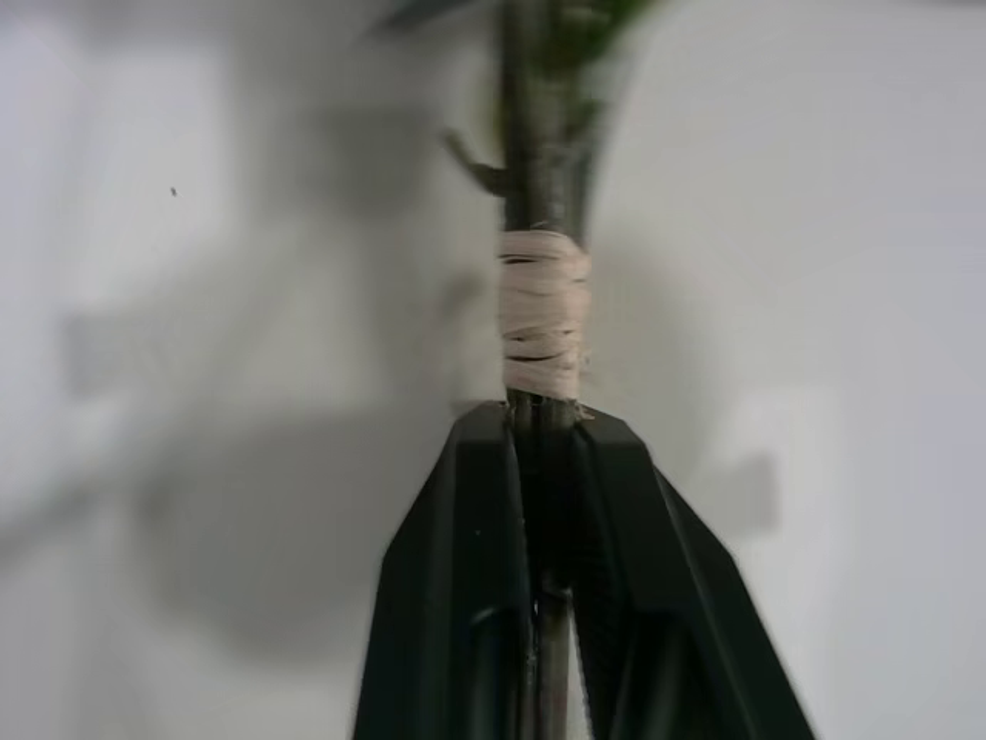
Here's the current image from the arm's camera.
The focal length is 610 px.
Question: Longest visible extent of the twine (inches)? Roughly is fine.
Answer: The overall length of the twine works out to 1 in.

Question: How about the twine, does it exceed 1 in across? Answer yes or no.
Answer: no

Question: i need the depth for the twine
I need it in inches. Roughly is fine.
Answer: The camera is separated from the twine by 3 in.

